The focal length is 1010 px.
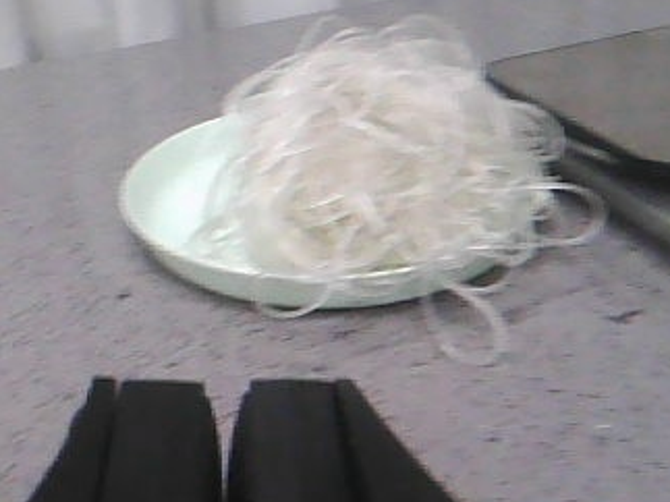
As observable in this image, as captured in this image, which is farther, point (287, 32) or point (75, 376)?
point (287, 32)

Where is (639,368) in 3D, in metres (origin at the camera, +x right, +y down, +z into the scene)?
(0.100, 0.039, 0.354)

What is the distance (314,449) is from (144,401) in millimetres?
19

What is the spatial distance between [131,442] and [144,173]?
383 mm

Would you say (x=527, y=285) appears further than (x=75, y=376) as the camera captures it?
Yes

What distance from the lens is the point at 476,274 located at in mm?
395

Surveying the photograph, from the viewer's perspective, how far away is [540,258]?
42.0 centimetres

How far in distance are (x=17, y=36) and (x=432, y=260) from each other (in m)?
0.45

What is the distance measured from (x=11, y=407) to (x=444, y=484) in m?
0.15

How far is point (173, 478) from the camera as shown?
0.307 feet

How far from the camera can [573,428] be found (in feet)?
1.08

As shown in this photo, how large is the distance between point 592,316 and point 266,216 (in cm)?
12.3

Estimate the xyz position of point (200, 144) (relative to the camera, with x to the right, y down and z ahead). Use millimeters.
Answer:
(-67, -54, 504)

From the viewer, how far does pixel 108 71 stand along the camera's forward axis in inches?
26.45

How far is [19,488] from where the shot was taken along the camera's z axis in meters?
0.31

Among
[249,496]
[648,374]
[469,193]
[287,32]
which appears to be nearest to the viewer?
[249,496]

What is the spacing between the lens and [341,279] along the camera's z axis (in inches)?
14.45

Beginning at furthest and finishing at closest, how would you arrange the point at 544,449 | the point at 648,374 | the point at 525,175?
the point at 525,175 > the point at 648,374 > the point at 544,449

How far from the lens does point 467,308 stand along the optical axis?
0.39 m

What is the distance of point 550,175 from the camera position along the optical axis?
1.563 feet

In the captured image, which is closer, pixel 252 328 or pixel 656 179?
pixel 252 328

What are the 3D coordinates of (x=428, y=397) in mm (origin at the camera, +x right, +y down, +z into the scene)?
(30, 48, 344)

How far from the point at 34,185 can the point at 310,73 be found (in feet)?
0.60
